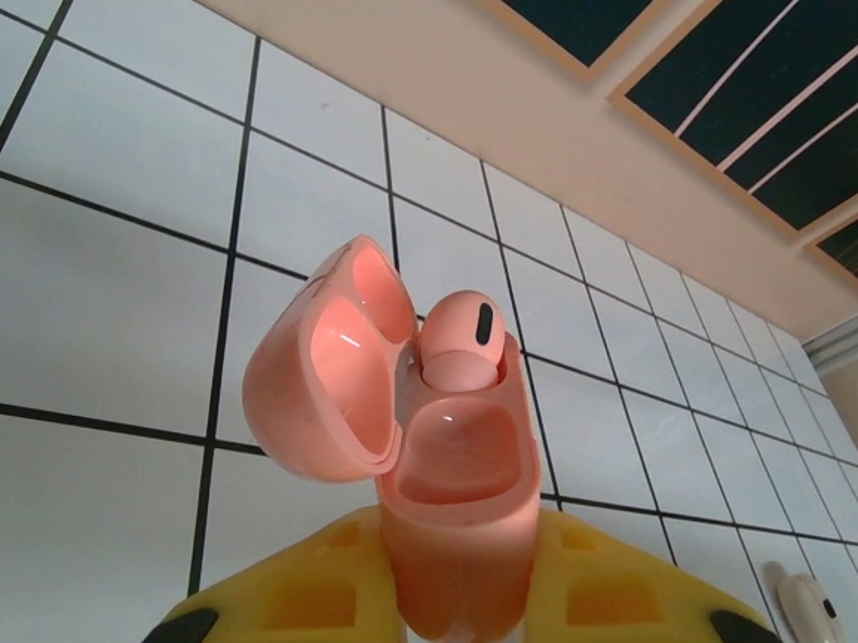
If the arm picks up the lid and sets it down on the earbud at pixel (465, 330), is its sideways motion in the image leftward?
No.
Under the convention that brightness falls off with distance from the lens in a depth image, which object shows up more brightly, the lid or the earbud at pixel (465, 330)?
The lid.
If the lid were pushed sideways until it fit snugly against the earbud at pixel (465, 330), which way would it travel in the photo, right or left?
Right.
